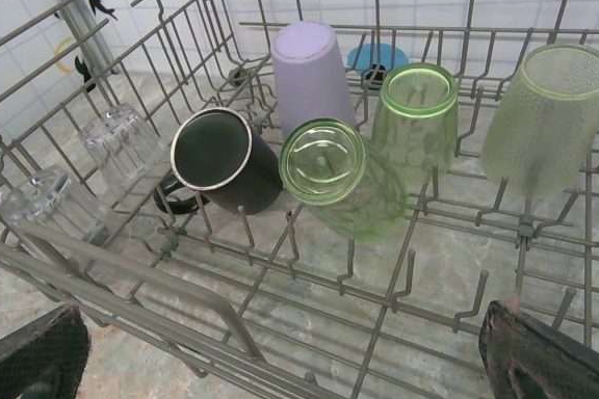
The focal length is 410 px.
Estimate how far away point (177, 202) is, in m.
0.41
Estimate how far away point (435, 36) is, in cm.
53.4
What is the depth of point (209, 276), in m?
0.41
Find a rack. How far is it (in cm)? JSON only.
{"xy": [336, 329], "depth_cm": 34.6}
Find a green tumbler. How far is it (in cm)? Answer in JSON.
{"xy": [331, 171], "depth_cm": 26.7}
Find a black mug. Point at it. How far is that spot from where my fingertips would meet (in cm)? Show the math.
Where the fingertips would meet: at (283, 325), depth ~ 9.5 cm
Black mug: at (223, 160), depth ~ 35.4 cm
Ahead = object depth - fingertip depth = 35.4 - 9.5 = 25.9 cm
Right of the fingertips ~ -4.7 cm
Down from the fingertips ~ -4.9 cm
Total distance = sqrt(ahead**2 + right**2 + down**2) = sqrt(25.9**2 + (-4.7)**2 + (-4.9)**2) = 26.8 cm
